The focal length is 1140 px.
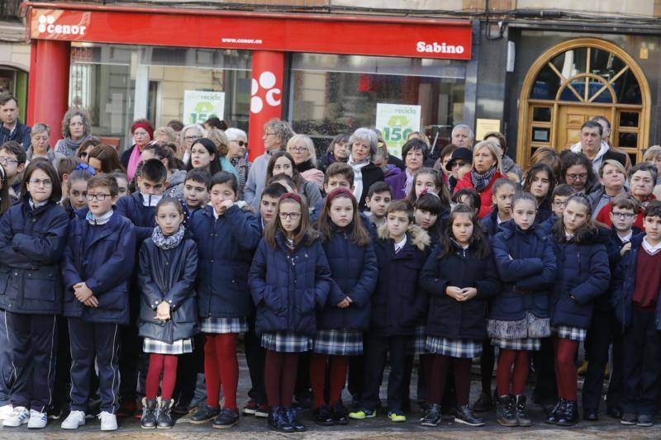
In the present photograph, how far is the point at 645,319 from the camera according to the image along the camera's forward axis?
29.0 ft

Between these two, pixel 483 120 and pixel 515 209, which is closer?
pixel 515 209

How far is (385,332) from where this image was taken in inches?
344

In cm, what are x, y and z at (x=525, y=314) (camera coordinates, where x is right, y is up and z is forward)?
(147, -71, 864)

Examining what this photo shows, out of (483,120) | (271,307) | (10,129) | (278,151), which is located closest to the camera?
(271,307)

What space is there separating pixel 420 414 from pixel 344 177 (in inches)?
80.5

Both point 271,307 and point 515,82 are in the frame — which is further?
point 515,82

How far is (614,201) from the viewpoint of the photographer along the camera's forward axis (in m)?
9.30

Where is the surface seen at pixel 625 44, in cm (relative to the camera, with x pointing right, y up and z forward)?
(461, 275, 1792)

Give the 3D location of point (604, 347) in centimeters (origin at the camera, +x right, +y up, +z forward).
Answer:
(215, -100, 897)

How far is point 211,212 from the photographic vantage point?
8.59 metres

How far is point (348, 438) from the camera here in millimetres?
8148

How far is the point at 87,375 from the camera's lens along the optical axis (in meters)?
8.40

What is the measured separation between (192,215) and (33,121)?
11.4 metres

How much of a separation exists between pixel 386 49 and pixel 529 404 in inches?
386

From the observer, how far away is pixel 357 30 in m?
18.3

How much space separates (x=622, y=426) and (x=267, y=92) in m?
11.0

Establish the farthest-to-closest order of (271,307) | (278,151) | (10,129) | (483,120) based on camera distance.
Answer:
(483,120) → (10,129) → (278,151) → (271,307)

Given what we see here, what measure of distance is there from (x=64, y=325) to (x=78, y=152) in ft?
9.45

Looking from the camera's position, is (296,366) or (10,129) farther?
(10,129)

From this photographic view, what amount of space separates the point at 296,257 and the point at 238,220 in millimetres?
518

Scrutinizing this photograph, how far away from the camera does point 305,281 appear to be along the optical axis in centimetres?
832

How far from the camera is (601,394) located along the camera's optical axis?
9.06 m
